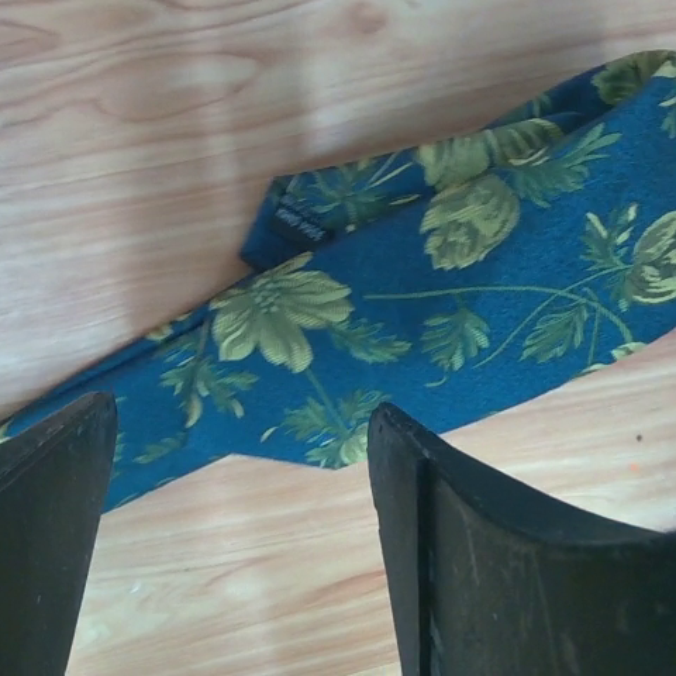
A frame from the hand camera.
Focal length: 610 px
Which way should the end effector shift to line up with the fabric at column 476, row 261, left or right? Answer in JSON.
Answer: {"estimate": "right"}
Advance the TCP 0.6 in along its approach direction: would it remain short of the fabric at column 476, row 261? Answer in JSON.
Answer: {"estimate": true}
